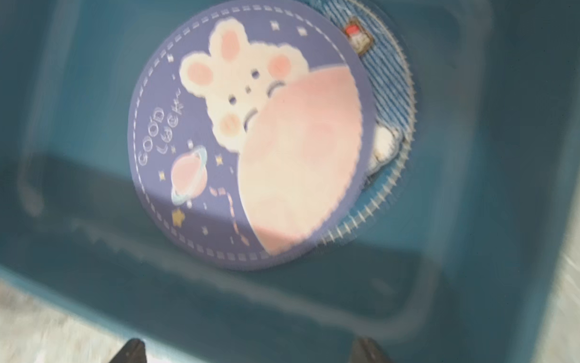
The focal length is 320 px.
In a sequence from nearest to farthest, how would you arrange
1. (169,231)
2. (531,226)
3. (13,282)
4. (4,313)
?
(531,226) < (13,282) < (169,231) < (4,313)

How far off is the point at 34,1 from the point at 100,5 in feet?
0.159

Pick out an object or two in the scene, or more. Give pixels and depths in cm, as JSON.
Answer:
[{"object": "storage box", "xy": [151, 311], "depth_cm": 18.6}, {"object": "blue striped coaster", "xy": [393, 74], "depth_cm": 21.5}]

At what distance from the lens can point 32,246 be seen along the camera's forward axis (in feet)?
0.688

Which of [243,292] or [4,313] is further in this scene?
[4,313]

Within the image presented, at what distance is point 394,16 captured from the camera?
217 mm

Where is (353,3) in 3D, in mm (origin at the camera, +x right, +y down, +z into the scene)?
(42, -112, 218)

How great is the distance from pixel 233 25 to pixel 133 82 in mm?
92

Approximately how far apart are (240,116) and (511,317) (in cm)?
17.3

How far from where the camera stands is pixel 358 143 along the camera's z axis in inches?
8.37

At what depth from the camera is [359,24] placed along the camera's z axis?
0.218 metres

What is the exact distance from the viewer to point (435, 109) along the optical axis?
21.4 cm

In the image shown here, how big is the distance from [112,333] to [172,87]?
0.154 metres

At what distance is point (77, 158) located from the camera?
0.804 ft

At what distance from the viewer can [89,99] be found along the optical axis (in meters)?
0.246

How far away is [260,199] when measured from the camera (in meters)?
0.219

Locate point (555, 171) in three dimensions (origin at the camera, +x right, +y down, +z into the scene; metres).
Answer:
(0.102, -0.004, 0.139)

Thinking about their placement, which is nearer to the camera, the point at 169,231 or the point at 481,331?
the point at 481,331
